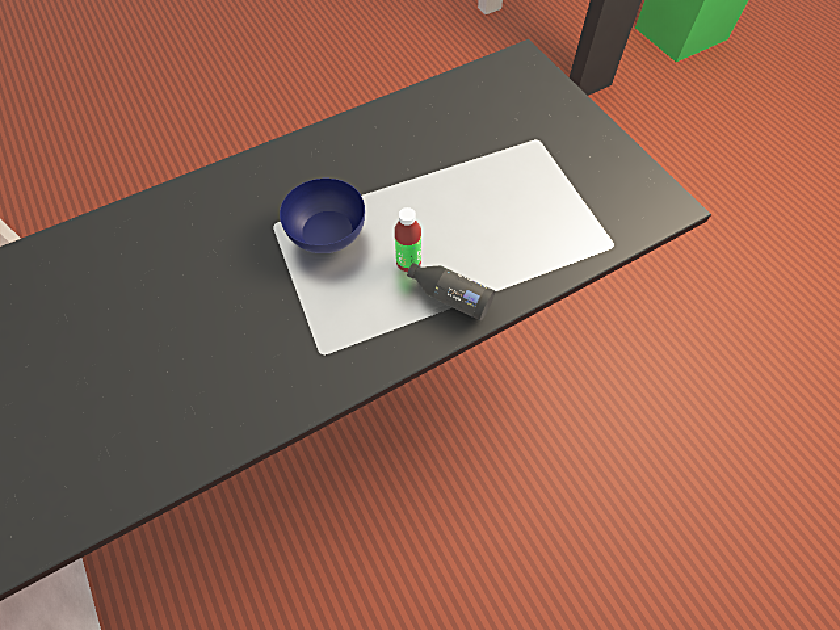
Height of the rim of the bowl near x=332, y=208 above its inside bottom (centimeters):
6.6 centimetres
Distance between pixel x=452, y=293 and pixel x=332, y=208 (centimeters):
34.7 centimetres
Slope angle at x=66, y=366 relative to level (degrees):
0°
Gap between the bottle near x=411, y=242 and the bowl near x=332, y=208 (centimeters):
7.7 centimetres
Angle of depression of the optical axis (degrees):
61°
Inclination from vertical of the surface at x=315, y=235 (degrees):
90°
